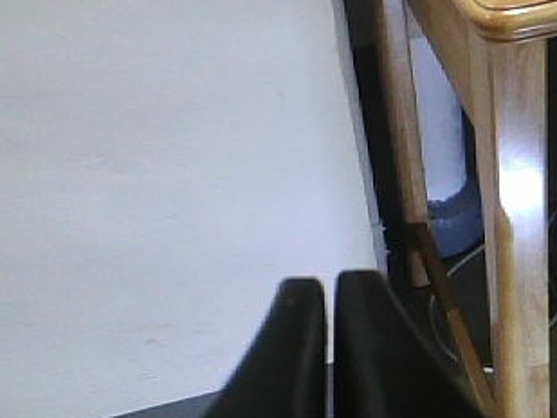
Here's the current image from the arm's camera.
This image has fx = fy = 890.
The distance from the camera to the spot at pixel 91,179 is 914 mm.
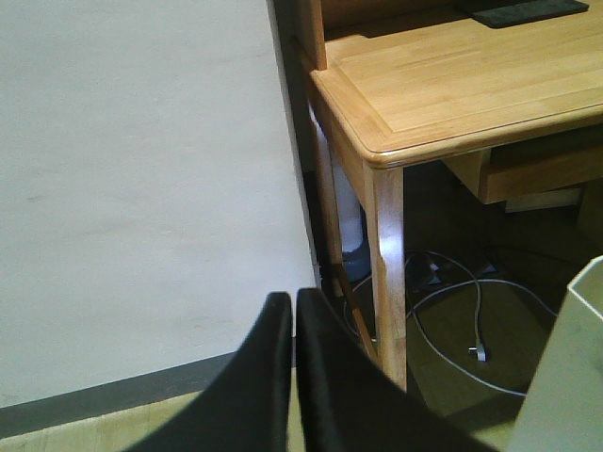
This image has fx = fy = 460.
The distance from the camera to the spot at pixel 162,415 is 1095 mm.
